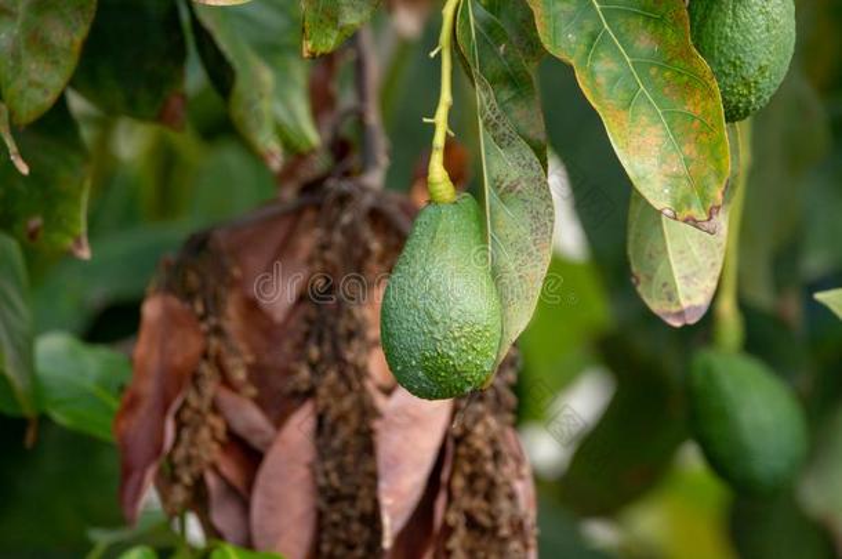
longest extent of the green avocado @ <442, 305>: 8.9 centimeters
the curled dry leaf @ <153, 392> real-world length: 12.2 centimeters
object width the green avocado @ <442, 305>: 5.3 centimeters
the green leaf @ <672, 262> to the curled dry leaf @ <153, 392> dist: 31.0 centimeters
